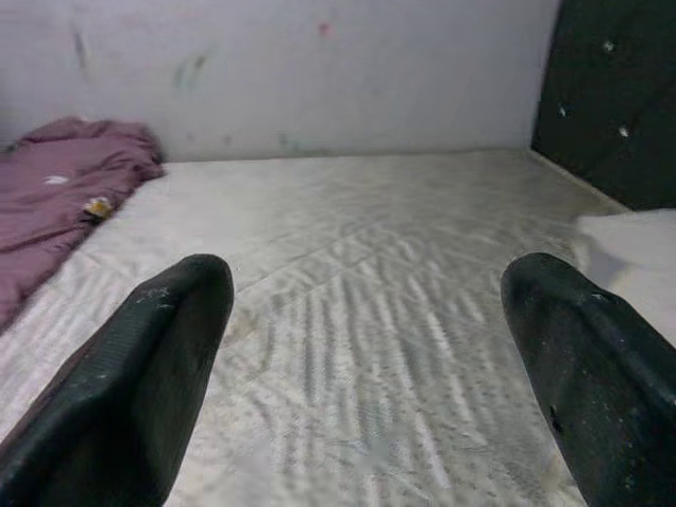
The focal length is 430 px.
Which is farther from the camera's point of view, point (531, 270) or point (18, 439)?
point (531, 270)

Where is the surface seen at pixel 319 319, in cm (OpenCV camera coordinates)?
(-3.7, 10.5, 67.4)

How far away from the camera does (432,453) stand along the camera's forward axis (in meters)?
0.467

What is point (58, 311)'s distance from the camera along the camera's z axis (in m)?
0.701

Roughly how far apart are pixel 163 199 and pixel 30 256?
349 mm

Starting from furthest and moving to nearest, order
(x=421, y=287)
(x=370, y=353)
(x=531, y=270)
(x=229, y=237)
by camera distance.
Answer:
(x=229, y=237) > (x=421, y=287) > (x=370, y=353) > (x=531, y=270)

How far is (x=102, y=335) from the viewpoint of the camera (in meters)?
0.066

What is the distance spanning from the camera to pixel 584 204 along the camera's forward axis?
1038 mm

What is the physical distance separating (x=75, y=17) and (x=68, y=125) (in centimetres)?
29.2

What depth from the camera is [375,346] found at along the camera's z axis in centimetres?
61.8

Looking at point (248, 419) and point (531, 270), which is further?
point (248, 419)

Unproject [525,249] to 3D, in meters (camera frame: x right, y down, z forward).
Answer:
(0.362, -0.005, 0.857)

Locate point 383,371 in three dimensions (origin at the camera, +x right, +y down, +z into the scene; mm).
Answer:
(54, 158, 576)

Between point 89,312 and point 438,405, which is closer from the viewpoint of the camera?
point 438,405

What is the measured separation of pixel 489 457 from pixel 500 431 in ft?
0.128

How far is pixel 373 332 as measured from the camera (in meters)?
0.646

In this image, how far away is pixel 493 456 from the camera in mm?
463

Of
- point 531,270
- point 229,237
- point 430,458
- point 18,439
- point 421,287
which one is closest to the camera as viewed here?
point 18,439

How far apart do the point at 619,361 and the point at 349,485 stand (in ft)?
1.434

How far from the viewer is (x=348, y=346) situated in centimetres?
61.9

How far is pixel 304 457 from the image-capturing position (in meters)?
0.466

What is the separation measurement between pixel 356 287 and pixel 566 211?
58.0cm

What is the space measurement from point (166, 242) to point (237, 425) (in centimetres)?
51.9
